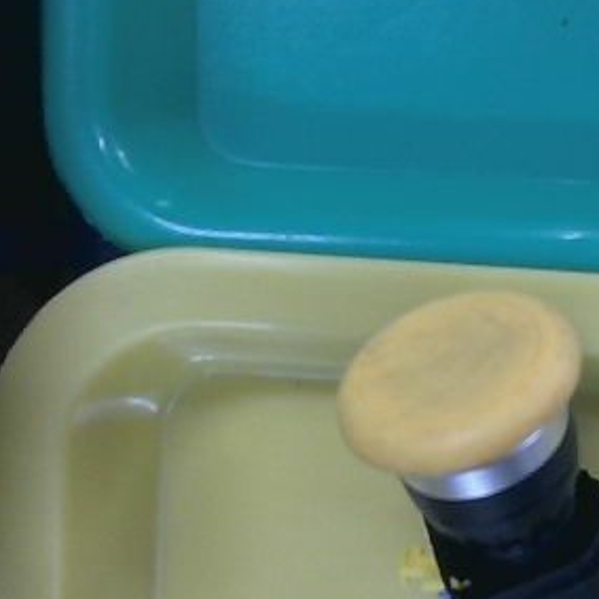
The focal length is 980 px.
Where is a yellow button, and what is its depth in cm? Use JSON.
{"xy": [473, 371], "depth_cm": 14.7}
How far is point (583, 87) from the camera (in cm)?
19.3
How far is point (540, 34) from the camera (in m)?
0.192
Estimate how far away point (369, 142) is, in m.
0.193
